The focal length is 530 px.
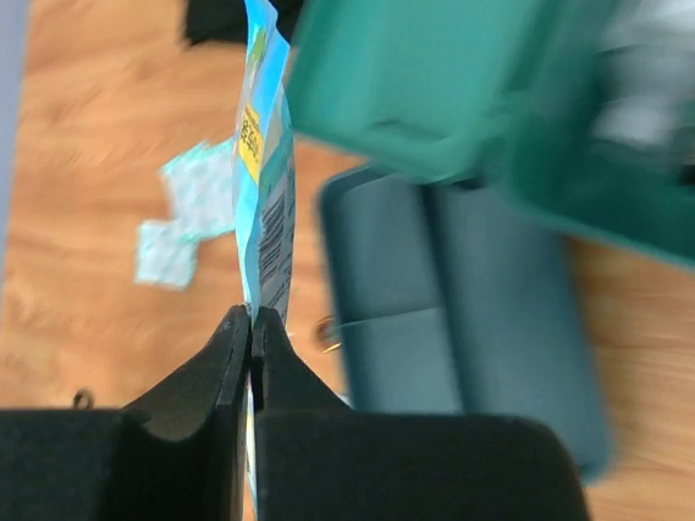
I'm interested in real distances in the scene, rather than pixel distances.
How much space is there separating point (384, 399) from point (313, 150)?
0.202m

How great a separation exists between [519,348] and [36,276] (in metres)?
0.602

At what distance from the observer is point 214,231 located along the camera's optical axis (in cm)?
47.5

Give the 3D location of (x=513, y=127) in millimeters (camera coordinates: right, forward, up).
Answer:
(68, 229, 56)

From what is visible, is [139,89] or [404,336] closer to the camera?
[404,336]

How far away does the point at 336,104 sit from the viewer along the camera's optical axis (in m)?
0.330

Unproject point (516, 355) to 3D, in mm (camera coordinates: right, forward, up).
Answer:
(102, 342, -59)

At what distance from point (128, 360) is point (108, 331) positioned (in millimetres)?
49

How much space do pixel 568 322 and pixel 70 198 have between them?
1.847ft

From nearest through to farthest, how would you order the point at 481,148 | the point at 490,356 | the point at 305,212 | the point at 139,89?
1. the point at 481,148
2. the point at 490,356
3. the point at 305,212
4. the point at 139,89

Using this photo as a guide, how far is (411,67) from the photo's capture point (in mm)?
300

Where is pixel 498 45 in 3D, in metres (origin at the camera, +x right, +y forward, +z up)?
(0.072, 0.263, 0.104)

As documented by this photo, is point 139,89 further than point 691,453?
Yes

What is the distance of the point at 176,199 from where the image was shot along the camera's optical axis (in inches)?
19.96

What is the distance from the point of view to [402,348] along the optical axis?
380mm

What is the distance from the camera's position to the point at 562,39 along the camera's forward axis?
23.5 cm

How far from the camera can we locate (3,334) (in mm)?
684

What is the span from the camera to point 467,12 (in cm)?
28.1

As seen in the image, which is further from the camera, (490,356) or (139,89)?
(139,89)

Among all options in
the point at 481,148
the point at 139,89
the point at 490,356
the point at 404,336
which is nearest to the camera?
the point at 481,148

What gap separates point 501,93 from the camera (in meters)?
0.243

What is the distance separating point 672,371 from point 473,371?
105mm

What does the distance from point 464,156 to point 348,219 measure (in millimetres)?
162
